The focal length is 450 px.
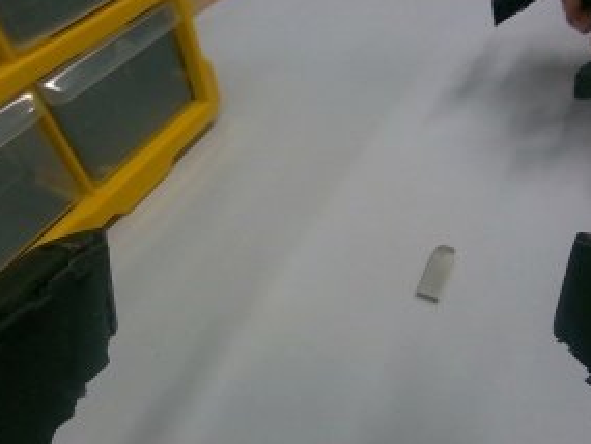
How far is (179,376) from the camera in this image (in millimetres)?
234

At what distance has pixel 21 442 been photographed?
0.203 ft

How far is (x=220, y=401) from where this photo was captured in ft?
0.73

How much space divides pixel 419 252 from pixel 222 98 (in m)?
0.24

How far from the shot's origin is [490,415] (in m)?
0.20

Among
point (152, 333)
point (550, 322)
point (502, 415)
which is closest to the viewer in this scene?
point (502, 415)

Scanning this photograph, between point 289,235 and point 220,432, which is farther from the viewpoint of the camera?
point 289,235

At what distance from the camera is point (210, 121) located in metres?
0.37

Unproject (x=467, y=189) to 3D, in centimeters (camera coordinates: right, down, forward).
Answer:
(11.5, -2.1, 30.2)

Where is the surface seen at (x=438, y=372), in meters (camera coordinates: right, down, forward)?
(0.071, 0.074, 0.221)

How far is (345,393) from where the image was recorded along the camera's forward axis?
218 millimetres

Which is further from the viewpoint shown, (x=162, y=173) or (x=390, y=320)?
(x=162, y=173)

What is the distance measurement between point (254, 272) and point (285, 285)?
22mm

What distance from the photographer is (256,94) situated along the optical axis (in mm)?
411

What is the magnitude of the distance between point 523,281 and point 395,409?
10.5 centimetres

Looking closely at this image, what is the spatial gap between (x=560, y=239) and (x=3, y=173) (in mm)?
321

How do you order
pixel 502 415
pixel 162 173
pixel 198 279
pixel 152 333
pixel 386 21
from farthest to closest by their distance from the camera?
pixel 386 21 > pixel 162 173 > pixel 198 279 > pixel 152 333 > pixel 502 415

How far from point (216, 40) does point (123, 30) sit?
229 mm

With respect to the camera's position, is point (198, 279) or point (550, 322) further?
point (198, 279)

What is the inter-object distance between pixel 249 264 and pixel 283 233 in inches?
1.23

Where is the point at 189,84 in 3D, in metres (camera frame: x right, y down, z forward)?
(-0.084, -0.109, 0.358)

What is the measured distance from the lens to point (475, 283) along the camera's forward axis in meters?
0.25

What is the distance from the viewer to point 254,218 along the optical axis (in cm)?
30.5
